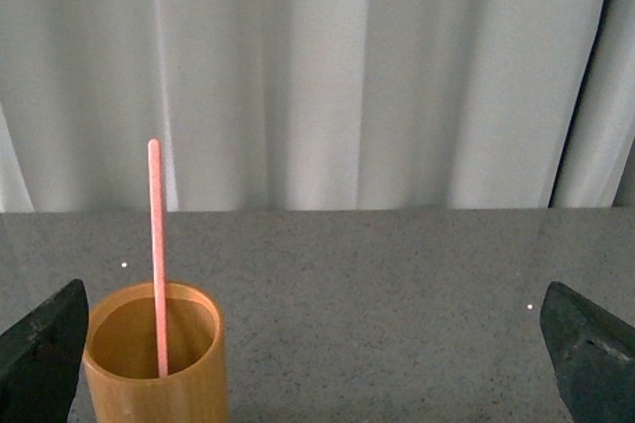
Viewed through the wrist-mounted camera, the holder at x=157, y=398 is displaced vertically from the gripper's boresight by 17.3 cm down.
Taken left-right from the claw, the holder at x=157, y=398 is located 6.0 cm to the left.
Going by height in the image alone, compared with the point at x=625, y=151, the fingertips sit lower.
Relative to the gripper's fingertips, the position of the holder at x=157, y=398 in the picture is lower.
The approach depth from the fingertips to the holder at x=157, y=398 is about 11.0 cm.
